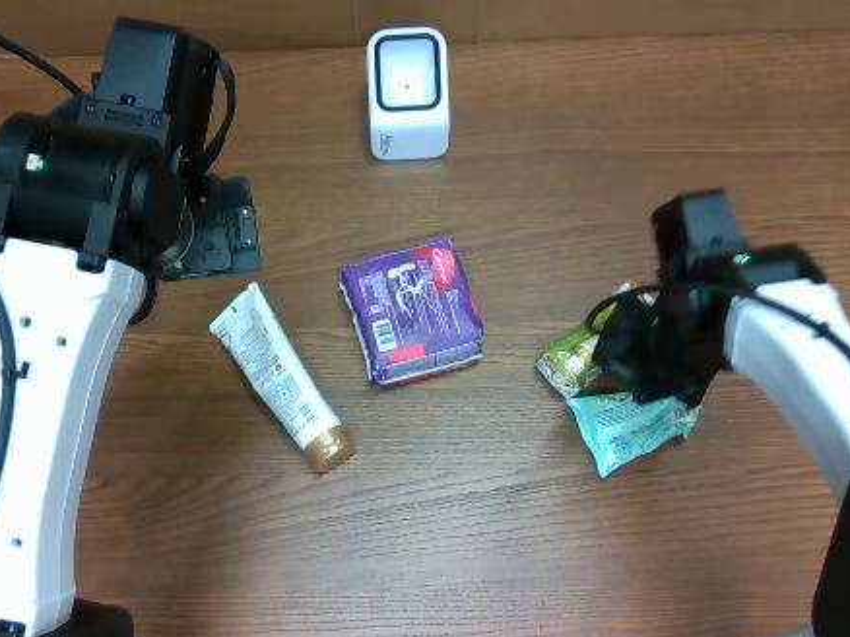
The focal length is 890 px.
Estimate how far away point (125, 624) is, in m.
0.483
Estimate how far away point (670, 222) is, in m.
0.705
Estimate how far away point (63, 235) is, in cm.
40.3
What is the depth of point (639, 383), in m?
0.773
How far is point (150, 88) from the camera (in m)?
0.465
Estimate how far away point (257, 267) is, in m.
0.617
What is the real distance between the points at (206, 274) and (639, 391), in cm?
40.7
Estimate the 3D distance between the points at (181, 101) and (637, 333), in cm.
46.1
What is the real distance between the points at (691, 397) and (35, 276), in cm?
57.3
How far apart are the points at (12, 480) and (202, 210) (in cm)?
25.1
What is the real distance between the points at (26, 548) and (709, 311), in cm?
46.3
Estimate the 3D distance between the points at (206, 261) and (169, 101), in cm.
13.8
